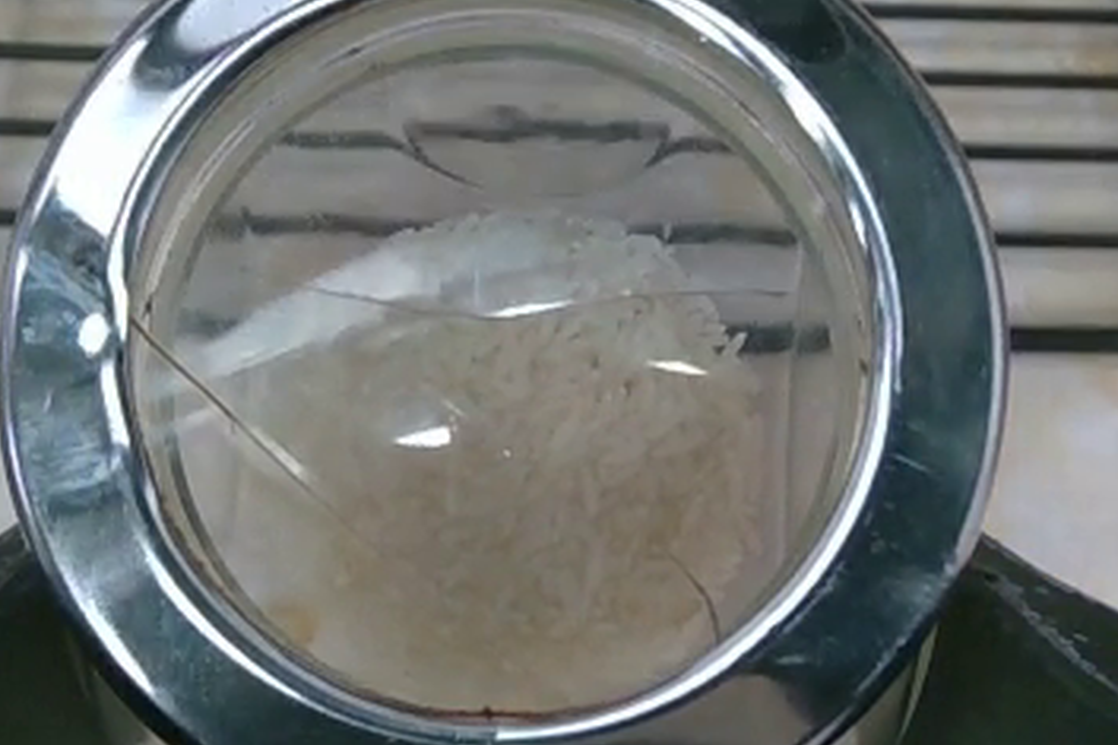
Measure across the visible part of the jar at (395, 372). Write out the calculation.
Actual size ≈ 7.4 cm
Edge pixels: (6, 294), (987, 491)
Size in pixels = √((987 − 6)² + (491 − 294)²) = 1001 px
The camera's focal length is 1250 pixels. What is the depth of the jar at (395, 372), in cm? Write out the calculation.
Depth = focal length × actual size / size in pixels = 1250 × 7.4 / 1001 = 9.2 cm
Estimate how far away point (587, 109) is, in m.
0.104
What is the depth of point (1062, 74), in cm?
22.7
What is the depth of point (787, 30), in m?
0.098
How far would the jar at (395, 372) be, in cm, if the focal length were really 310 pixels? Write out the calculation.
Depth = focal length × actual size / size in pixels = 310 × 7.4 / 1001 = 2.3 cm
